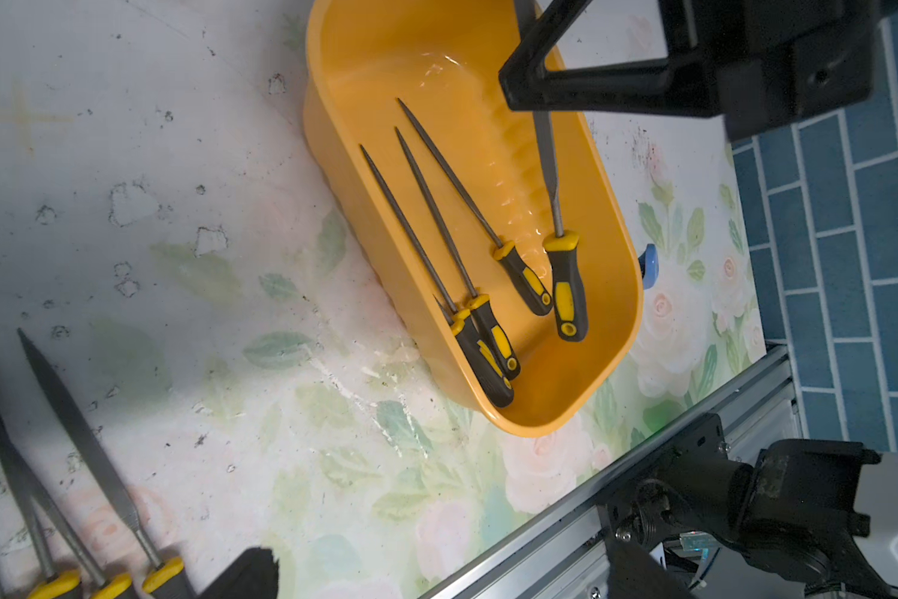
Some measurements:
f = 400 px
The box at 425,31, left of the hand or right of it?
left
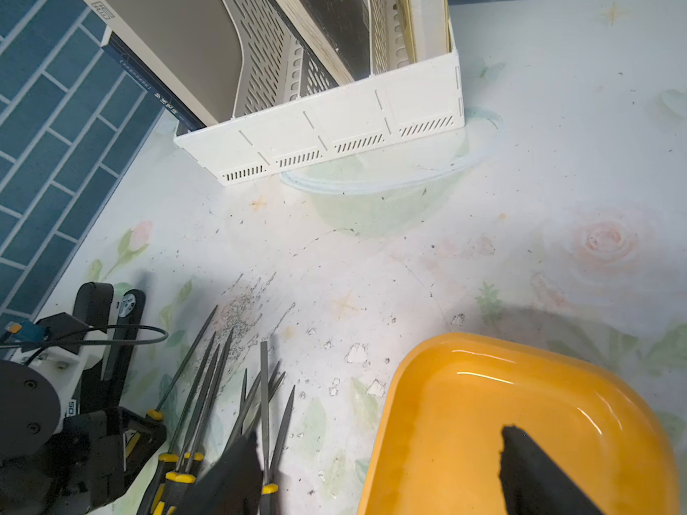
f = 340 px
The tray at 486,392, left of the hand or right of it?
right
